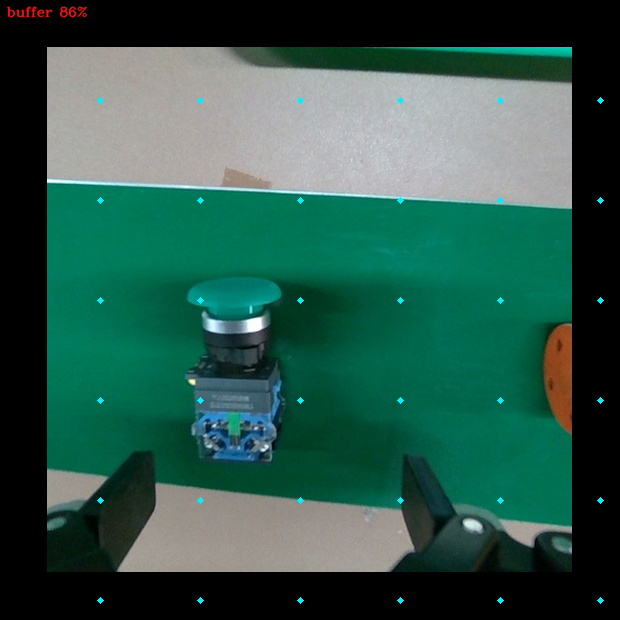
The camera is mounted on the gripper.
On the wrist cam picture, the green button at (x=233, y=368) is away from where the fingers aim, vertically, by 0.03 m up.
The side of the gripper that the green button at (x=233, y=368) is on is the left.
